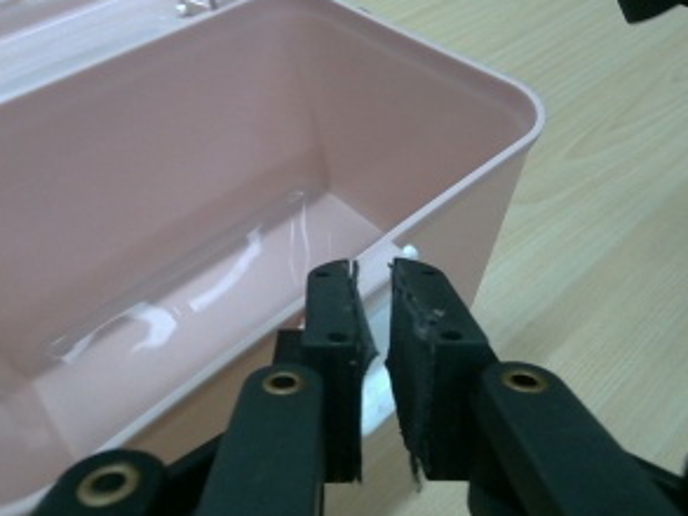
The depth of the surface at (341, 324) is 84 mm.
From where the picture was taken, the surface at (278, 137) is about 304 mm away.
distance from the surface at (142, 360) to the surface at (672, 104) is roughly 424 mm
